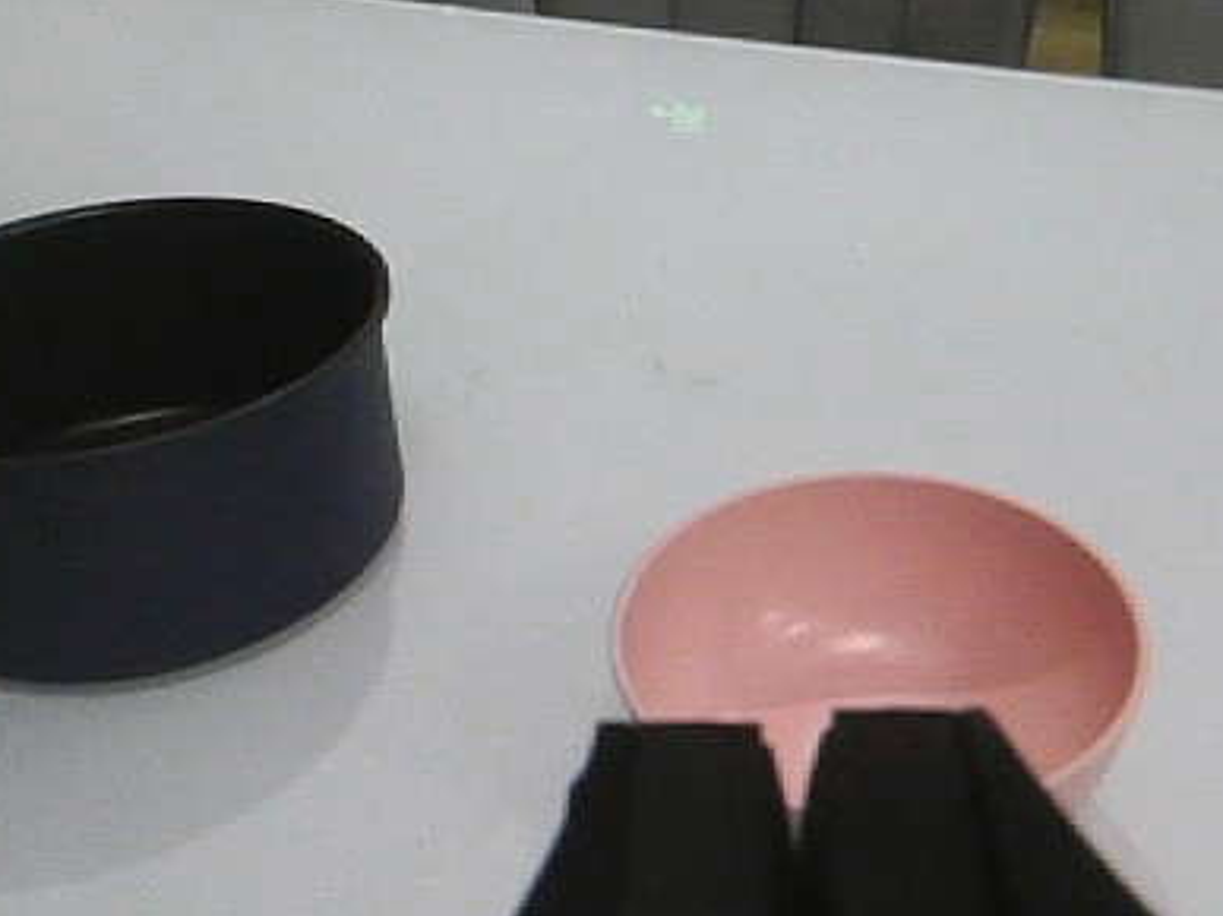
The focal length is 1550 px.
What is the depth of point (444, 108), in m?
0.864
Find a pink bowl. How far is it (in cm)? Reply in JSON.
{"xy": [807, 601], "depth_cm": 45.0}
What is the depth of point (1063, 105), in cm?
85.8
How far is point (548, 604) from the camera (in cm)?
48.9
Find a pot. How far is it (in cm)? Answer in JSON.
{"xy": [210, 506], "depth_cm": 43.7}
